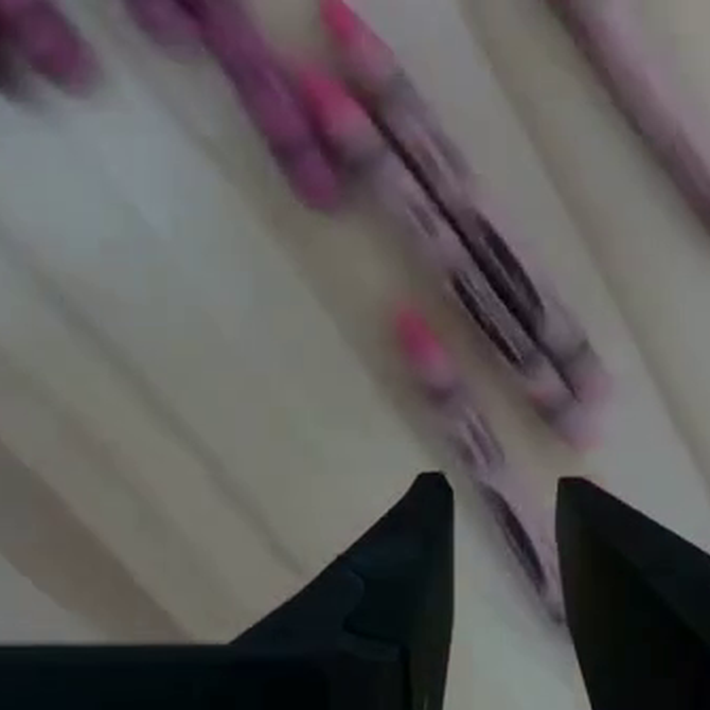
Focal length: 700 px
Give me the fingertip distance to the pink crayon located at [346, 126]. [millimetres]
About 74 millimetres from the pink crayon located at [346, 126].
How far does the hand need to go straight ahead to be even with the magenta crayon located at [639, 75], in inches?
2.0 inches from the fingertips.
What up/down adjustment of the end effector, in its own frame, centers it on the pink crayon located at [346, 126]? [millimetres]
In gripper coordinates, the vertical correction needed to align with the pink crayon located at [346, 126] is 55 millimetres up.
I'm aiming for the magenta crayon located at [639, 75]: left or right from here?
Right.
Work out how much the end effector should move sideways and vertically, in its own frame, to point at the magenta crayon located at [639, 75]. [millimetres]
To center the magenta crayon located at [639, 75] on the tool axis, the gripper moves 27 millimetres right and 65 millimetres up.
